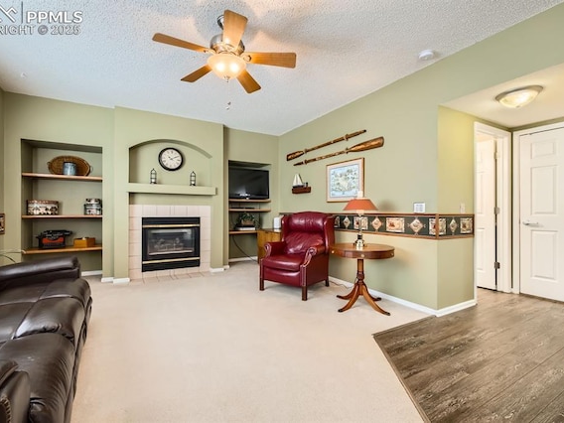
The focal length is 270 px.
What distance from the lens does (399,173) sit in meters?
3.22

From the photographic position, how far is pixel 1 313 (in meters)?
1.51

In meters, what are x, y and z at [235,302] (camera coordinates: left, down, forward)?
(0.54, 1.06, 3.12)

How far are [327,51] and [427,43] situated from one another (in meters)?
0.91

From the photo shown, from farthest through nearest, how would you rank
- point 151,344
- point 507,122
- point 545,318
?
1. point 507,122
2. point 545,318
3. point 151,344

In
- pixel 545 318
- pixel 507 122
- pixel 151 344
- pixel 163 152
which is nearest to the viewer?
pixel 151 344

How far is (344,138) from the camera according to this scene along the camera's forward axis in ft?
12.9

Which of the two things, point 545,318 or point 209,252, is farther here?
point 209,252

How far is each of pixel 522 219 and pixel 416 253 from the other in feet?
5.50

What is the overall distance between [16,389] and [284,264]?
9.06 feet

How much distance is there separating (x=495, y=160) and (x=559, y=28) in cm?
188

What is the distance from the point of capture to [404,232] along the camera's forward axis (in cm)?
315

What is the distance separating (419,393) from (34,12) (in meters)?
3.89

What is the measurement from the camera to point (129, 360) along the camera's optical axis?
186cm

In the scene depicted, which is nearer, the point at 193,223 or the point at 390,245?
the point at 390,245

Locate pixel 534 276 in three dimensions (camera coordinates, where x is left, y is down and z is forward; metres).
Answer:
(-3.13, 0.81, 3.40)

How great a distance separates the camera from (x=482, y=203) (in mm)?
3760

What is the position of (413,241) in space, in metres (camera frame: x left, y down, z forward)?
(-1.48, 0.34, 3.06)

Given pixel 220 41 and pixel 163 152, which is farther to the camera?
pixel 163 152

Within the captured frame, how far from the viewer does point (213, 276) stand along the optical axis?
4.37 metres

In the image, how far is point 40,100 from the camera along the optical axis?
3664 millimetres

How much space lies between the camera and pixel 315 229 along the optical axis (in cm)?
383

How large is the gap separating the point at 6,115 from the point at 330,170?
4522 mm
